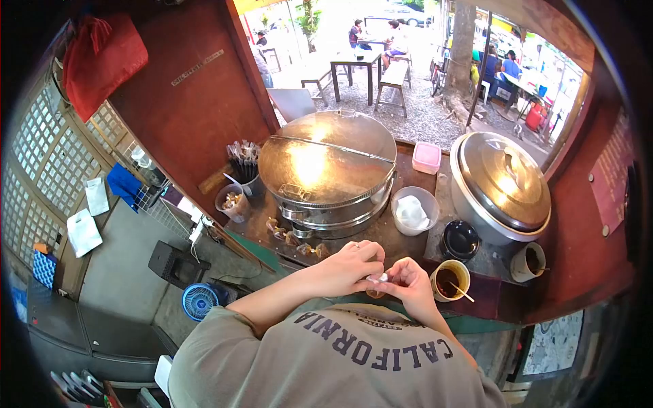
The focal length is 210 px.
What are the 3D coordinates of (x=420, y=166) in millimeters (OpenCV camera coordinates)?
(354, -178, 705)

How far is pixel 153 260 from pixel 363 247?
6.140 feet

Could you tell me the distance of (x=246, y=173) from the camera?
72.3cm

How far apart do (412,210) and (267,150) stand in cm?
49.2

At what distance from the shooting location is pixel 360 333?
0.244 m

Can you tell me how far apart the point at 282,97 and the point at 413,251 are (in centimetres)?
74.1

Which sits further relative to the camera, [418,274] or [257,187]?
[257,187]

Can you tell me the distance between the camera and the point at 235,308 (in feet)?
1.138

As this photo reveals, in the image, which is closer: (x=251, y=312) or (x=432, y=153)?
(x=251, y=312)

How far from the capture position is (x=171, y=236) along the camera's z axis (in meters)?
1.515

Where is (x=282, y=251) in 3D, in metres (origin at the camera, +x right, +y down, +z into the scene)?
(-0.134, 0.118, 0.653)

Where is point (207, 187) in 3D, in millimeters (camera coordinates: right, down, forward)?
(-400, -94, 636)

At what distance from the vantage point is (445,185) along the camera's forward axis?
26.34 inches

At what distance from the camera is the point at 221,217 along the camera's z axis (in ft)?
2.302

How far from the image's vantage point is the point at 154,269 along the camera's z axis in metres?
1.269

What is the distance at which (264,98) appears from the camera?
73.8 cm

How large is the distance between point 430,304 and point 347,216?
0.366 meters

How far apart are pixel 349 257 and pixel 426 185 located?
50.4cm

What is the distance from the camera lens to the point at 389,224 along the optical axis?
2.130ft

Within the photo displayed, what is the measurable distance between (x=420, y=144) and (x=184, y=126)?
2.782 ft
